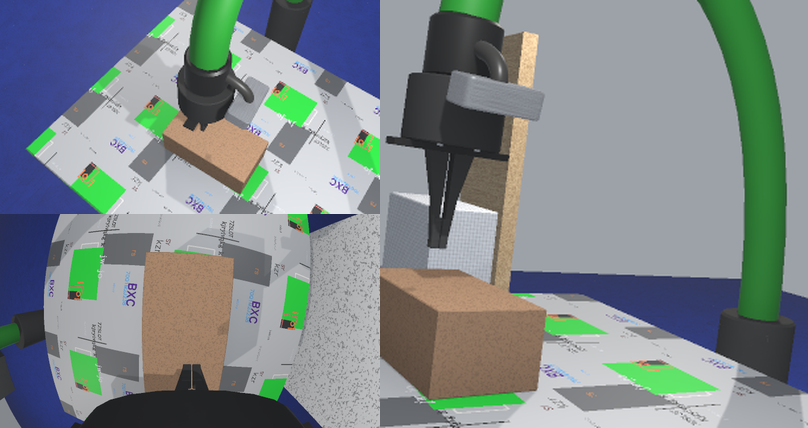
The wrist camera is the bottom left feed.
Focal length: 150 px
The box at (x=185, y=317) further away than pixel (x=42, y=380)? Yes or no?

No

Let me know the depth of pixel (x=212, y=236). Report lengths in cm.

18.8

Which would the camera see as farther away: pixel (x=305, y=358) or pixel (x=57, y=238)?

pixel (x=305, y=358)

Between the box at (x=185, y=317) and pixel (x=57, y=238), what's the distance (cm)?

30.0

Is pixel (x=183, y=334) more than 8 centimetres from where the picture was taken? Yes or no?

Yes

